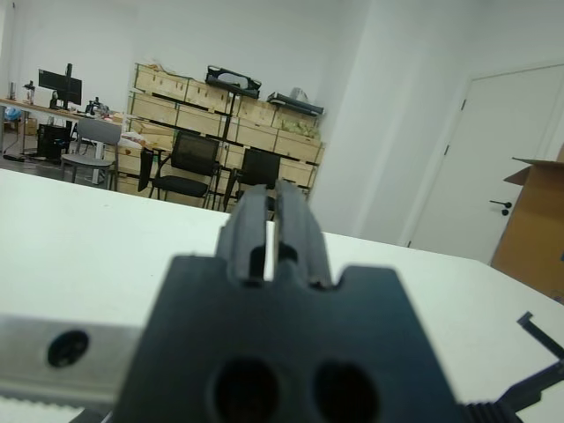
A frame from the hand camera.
- more distant: point (265, 392) or point (44, 14): point (44, 14)
- point (481, 354) depth (meters): 0.3
- depth reading for point (248, 70) (meters): 3.0
- camera-nearest of point (139, 313) and point (434, 48): point (139, 313)
- sensor-to-point (274, 81) distance (meters): 3.0
